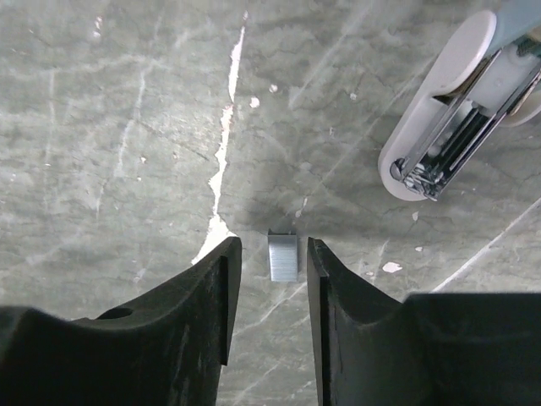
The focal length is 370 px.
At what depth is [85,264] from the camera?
0.603 feet

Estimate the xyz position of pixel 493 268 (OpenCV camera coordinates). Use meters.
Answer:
(0.103, 0.030, 0.163)

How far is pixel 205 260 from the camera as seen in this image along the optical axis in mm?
119

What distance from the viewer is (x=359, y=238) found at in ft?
0.531

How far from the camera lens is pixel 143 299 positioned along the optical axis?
0.089m

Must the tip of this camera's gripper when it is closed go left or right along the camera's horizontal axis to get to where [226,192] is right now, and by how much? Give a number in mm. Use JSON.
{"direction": "left", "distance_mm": 20}

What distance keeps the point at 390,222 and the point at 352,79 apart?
63 millimetres

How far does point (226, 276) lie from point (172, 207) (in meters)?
0.047

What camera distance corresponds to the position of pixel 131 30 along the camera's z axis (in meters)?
0.128

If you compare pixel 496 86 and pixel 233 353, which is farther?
pixel 233 353

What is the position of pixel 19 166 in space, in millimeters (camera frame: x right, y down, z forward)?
(-106, -16, 159)

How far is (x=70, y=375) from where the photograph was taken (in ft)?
0.145

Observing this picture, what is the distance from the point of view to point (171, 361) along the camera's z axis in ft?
0.230

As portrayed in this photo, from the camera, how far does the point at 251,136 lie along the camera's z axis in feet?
0.469

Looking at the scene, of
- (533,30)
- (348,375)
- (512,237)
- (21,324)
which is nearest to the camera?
(21,324)

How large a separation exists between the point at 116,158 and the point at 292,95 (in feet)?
0.251

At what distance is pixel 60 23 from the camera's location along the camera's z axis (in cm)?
12.9

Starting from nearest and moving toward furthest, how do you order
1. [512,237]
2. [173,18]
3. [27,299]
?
1. [173,18]
2. [512,237]
3. [27,299]

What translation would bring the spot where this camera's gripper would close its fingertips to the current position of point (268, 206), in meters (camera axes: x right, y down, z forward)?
(-0.002, -0.016, 0.009)

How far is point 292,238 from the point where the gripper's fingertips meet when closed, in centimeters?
1.7

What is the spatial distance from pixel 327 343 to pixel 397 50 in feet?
0.318

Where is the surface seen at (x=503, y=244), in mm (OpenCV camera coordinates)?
(103, 18, 156)

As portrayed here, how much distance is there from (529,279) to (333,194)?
0.104 metres

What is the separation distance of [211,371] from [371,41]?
116 mm

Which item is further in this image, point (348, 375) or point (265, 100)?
point (265, 100)

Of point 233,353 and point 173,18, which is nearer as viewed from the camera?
point 173,18

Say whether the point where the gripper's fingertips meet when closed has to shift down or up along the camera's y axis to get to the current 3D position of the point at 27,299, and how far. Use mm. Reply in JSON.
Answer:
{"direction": "down", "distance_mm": 34}
